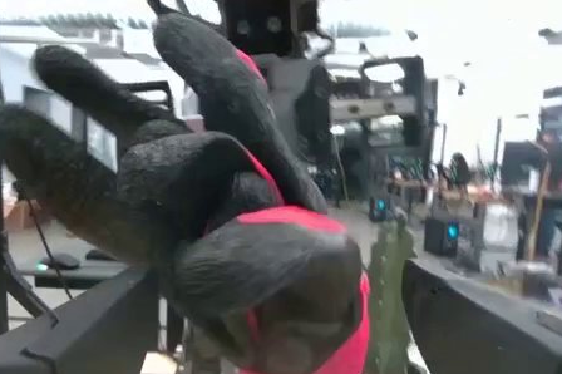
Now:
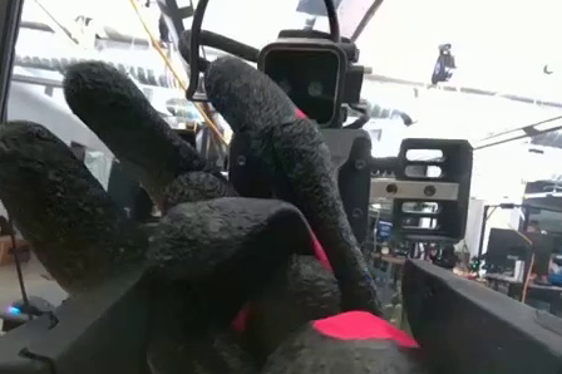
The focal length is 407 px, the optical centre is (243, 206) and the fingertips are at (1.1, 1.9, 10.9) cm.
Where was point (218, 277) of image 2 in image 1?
[176, 200]
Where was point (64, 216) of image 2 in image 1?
[55, 173]
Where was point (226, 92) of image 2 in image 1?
[170, 47]
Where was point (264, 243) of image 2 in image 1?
[205, 166]
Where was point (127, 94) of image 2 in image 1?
[80, 67]
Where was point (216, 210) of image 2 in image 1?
[159, 145]
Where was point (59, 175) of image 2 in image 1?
[43, 140]
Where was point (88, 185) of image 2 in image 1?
[68, 144]
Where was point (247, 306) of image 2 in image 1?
[209, 223]
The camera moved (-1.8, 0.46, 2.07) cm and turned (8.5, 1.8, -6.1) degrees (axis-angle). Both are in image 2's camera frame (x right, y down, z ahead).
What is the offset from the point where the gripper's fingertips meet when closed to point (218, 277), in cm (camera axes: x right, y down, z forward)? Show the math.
In image 1: (176, 200)
Lens distortion: small
Without the rotation = (176, 200) rotated by (-8.5, -1.8, 6.1) degrees = (160, 253)
Shift in x = 160 - 218 = -58 px
Pixels from centre = 160 - 243 = -83 px
Depth = (focal length * move right - pixels from centre * move ahead) / shift = (407 * (-1.8) - (-83) * 2.07) / (-58) = (-732.6 - (-171.81)) / (-58) = -560.79 / (-58) = 9.7 cm
Right of the camera = (x - centre x) * depth / focal length = (218 - 243) * 9.7 / 407 = -0.6 cm
Down from the camera = (y - centre y) * depth / focal length = (277 - 206) * 9.7 / 407 = 1.7 cm
Offset = (right, down, depth) - fingertips = (-0.6, 1.7, 9.7) - (1.1, 1.9, 10.9) = (-1.7, -0.2, -1.2) cm
Would closing now pinch that exact spot? yes
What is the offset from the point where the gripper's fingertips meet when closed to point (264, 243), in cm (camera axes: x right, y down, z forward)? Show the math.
In image 1: (205, 166)
Lens distortion: small
Without the rotation = (205, 166) rotated by (-8.5, -1.8, 6.1) degrees = (194, 222)
Shift in x = 194 - 264 = -70 px
Pixels from centre = 194 - 243 = -49 px
Depth = (focal length * move right - pixels from centre * move ahead) / shift = (407 * (-1.8) - (-49) * 2.07) / (-70) = (-732.6 - (-101.43)) / (-70) = -631.17 / (-70) = 9.0 cm
Right of the camera = (x - centre x) * depth / focal length = (264 - 243) * 9.0 / 407 = 0.5 cm
Down from the camera = (y - centre y) * depth / focal length = (243 - 206) * 9.0 / 407 = 0.8 cm
Offset = (right, down, depth) - fingertips = (0.5, 0.8, 9.0) - (1.1, 1.9, 10.9) = (-0.6, -1.1, -1.9) cm
Would closing now pinch that exact spot? maybe
